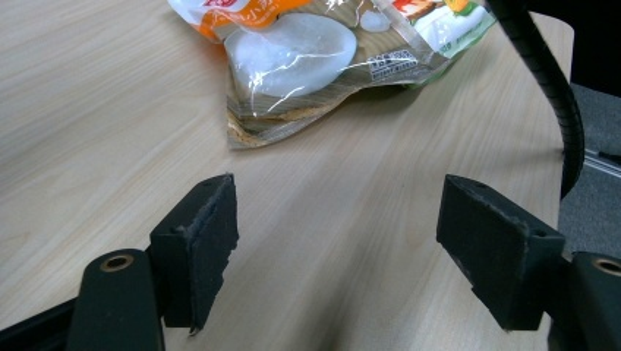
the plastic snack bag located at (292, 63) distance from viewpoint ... 206 millimetres
